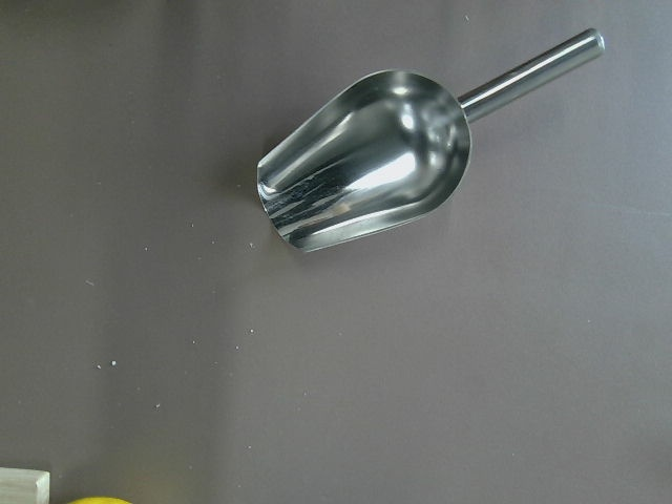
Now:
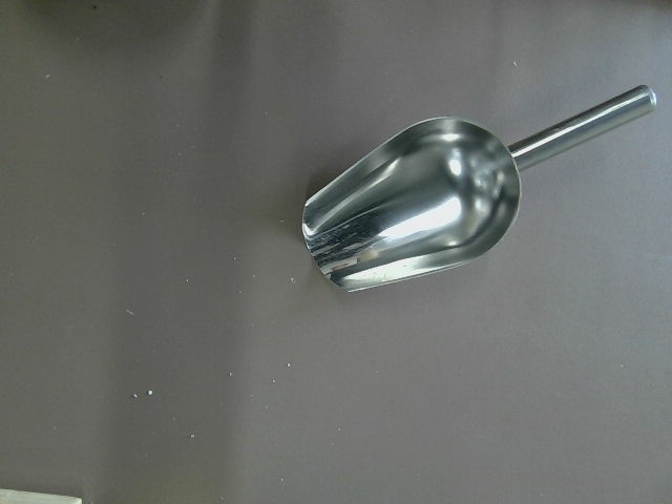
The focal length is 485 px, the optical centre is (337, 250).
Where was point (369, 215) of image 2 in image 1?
[325, 173]
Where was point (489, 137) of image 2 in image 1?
[439, 88]
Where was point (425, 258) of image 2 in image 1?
[383, 214]
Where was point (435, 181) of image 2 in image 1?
[388, 136]
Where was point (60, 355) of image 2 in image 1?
[20, 329]
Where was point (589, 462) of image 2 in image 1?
[559, 417]
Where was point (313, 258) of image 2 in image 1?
[271, 221]
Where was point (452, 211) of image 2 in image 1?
[407, 166]
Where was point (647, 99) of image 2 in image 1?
[595, 42]
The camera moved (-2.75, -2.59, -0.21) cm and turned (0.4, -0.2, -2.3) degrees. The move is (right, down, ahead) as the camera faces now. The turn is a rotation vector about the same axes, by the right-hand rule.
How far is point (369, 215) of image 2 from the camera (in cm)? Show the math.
Match in image 1: (325, 173)
Lens distortion: small
With the camera's turn undone = (325, 173) rotated by (-0.4, 0.2, 2.3) degrees = (330, 176)
Parallax in x = 330 − 369 = -39 px
Pixels from centre = 330 − 337 = -7 px
Depth = (focal length × move right − pixels from centre × move ahead) ÷ parallax = (485 × (-2.75) − (-7) × (-0.21)) ÷ (-39) = (-1333.75 − 1.47) ÷ (-39) = -1335.22 ÷ (-39) = 34.2 cm
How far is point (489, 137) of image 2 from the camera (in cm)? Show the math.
Match in image 1: (439, 88)
Lens distortion: small
With the camera's turn undone = (439, 88) rotated by (-0.4, 0.2, 2.3) degrees = (447, 96)
Parallax in x = 447 − 489 = -42 px
Pixels from centre = 447 − 337 = 110 px
Depth = (focal length × move right − pixels from centre × move ahead) ÷ parallax = (485 × (-2.75) − 110 × (-0.21)) ÷ (-42) = (-1333.75 − (-23.1)) ÷ (-42) = -1310.65 ÷ (-42) = 31.2 cm
